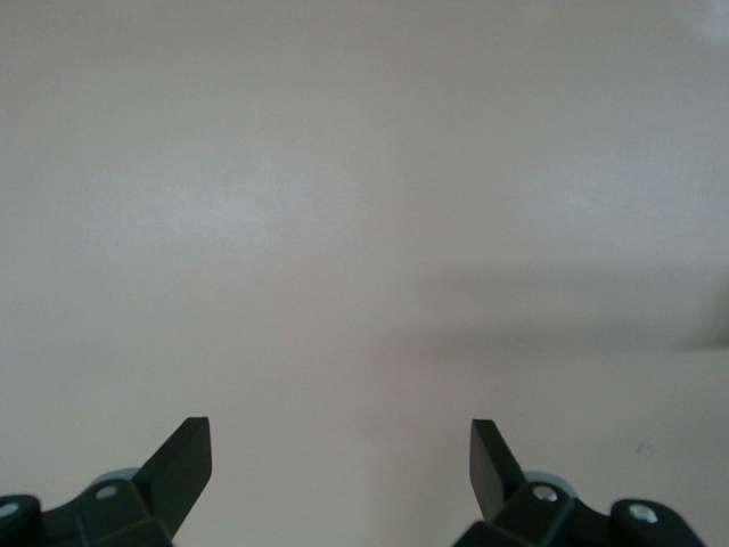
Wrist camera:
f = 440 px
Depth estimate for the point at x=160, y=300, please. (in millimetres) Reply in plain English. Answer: The point at x=160, y=300 appears at a camera distance of 635 mm.
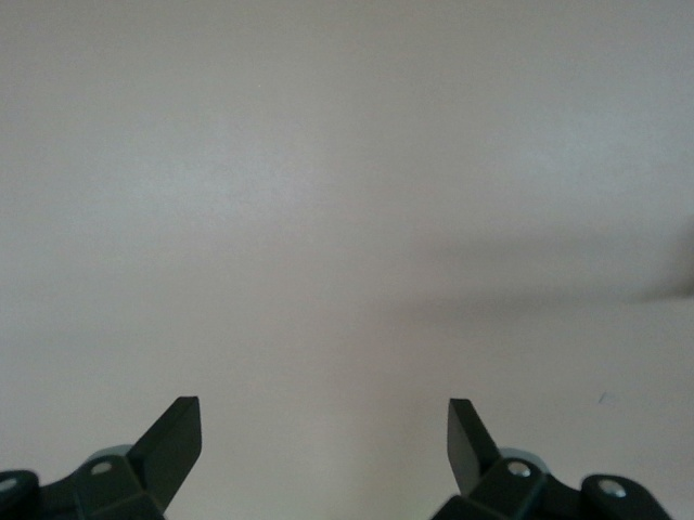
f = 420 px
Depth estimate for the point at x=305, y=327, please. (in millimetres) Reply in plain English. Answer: The point at x=305, y=327 appears at a camera distance of 627 mm.
